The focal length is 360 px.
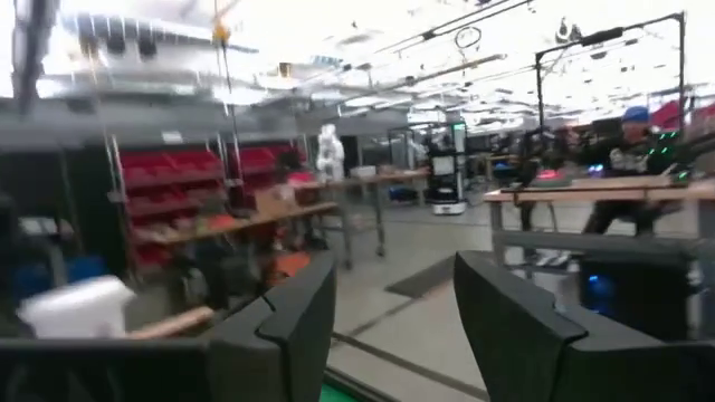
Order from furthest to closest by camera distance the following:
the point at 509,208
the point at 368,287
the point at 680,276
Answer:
the point at 368,287 > the point at 509,208 > the point at 680,276

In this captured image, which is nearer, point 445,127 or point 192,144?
point 192,144

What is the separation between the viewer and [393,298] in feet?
9.464

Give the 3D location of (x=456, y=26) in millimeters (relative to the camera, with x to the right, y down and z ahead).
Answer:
(1187, -2151, 4394)

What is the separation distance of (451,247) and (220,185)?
9.022 ft

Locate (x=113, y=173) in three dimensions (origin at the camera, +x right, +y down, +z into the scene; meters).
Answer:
(-2.439, -0.291, 3.576)

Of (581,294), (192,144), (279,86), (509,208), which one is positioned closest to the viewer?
(581,294)

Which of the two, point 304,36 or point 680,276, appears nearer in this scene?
point 680,276

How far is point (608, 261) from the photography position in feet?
6.128

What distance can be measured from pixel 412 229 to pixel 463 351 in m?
3.168

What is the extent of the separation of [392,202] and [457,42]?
283.5cm

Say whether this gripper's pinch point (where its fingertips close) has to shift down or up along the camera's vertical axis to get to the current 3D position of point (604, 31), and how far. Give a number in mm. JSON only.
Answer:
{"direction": "up", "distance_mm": 1204}

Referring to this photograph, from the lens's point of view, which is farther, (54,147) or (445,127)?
(445,127)

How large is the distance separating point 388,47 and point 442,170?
6.224ft

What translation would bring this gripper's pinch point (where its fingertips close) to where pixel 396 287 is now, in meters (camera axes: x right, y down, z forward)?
(0.310, 0.711, 3.017)

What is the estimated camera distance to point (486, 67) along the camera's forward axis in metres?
4.917

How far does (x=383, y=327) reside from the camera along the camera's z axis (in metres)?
2.432

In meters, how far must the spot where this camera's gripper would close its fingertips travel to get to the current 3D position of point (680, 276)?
2.178

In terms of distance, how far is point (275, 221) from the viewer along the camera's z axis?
344.8cm

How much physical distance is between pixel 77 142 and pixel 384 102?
3.704m

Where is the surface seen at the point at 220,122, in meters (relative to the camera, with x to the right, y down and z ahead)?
(-1.723, -1.005, 4.512)

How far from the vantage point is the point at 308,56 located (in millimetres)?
4979

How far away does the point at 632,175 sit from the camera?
86.85 inches

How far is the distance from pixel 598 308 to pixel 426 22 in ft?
12.586

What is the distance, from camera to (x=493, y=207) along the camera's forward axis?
100.41 inches

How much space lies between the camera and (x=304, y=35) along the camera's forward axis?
177.07 inches

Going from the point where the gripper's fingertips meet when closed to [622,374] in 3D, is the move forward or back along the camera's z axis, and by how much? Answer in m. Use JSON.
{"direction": "back", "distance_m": 0.062}
